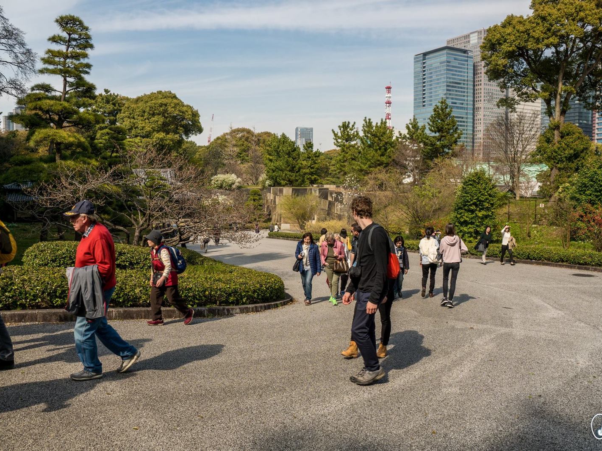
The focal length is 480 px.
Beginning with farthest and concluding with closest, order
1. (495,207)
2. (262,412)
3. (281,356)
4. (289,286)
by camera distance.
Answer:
(495,207) → (289,286) → (281,356) → (262,412)

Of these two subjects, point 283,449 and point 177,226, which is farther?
point 177,226

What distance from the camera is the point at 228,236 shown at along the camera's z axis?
15.2 m

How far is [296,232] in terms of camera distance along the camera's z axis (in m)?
42.9

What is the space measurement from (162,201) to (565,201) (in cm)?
2019

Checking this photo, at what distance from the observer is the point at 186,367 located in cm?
566

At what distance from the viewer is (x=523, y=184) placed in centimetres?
4654

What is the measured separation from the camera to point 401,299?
11.2m

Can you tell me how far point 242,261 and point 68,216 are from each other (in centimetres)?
1632

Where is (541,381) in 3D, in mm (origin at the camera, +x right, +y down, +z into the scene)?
(2673, 1734, 5276)

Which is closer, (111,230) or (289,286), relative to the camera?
(289,286)

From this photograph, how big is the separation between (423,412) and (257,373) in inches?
76.5

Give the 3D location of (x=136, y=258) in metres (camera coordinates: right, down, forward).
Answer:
(-3.96, 0.80, 11.74)

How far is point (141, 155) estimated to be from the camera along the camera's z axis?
15609 millimetres

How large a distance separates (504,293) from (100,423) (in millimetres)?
10370

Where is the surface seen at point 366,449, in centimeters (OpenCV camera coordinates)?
(51, 173, 370)

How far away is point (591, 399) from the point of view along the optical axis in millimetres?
4765

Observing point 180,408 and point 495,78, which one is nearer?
point 180,408

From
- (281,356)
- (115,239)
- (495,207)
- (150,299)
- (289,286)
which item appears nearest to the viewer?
(281,356)

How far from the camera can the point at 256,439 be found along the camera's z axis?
384 centimetres

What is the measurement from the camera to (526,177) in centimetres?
4607

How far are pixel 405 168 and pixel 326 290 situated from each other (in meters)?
32.6

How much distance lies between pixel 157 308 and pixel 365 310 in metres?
4.26
